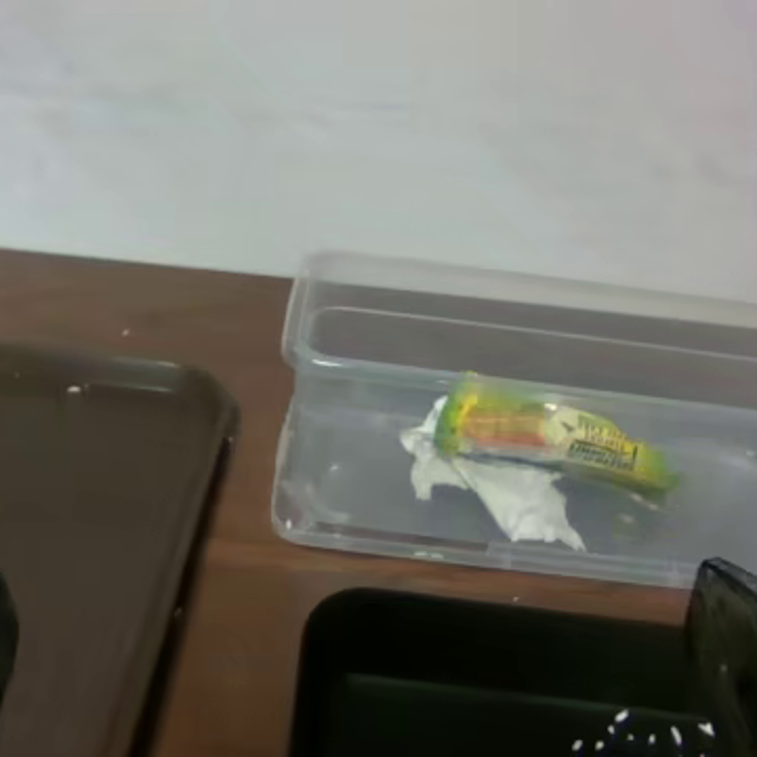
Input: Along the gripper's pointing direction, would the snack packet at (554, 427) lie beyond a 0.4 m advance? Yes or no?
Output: no
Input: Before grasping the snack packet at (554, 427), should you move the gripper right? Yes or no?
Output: yes
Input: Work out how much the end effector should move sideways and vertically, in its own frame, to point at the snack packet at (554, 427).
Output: 0.111 m to the right and 0.100 m down
